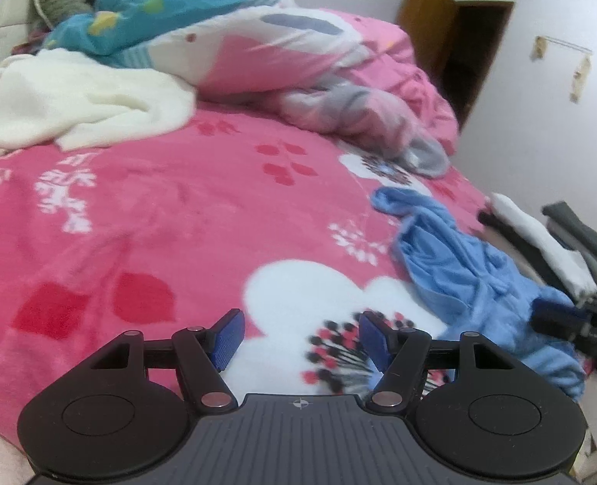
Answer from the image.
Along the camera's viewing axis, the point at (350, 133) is 649 mm out.
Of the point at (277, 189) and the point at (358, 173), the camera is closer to the point at (277, 189).
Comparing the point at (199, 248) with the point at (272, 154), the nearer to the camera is the point at (199, 248).
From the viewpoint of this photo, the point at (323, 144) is 606 mm away.
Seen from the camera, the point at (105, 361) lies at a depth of 71 mm.
